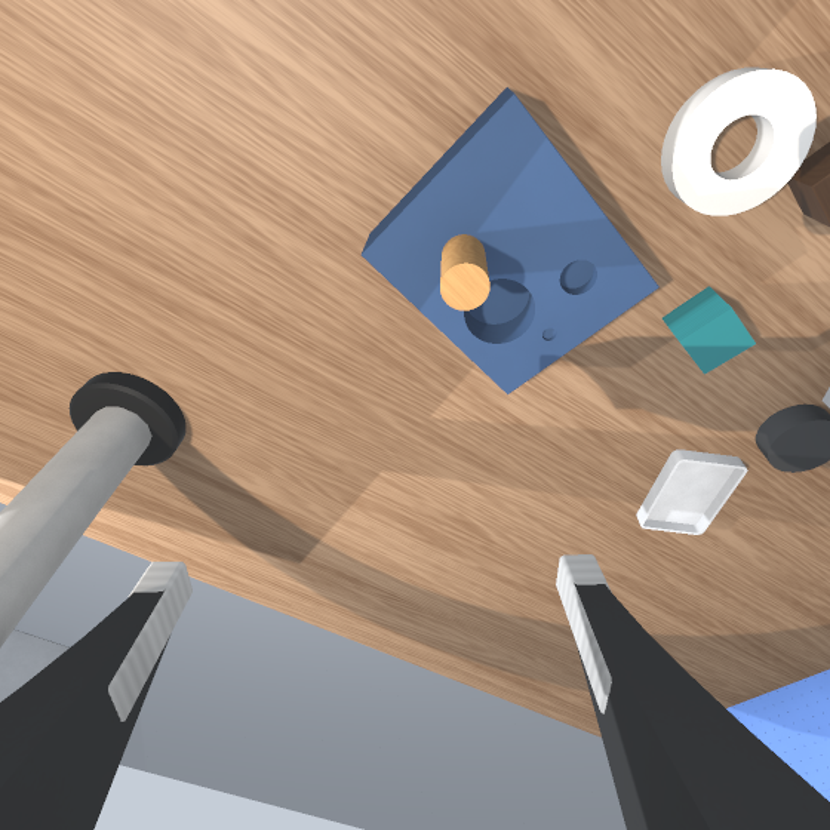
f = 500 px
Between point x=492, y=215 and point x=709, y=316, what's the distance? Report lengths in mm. 160
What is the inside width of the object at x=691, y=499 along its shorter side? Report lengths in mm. 56
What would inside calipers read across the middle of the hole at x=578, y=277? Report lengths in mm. 22
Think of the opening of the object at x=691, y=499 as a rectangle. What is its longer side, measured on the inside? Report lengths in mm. 83
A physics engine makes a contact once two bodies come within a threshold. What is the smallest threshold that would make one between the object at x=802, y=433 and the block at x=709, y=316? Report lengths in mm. 101
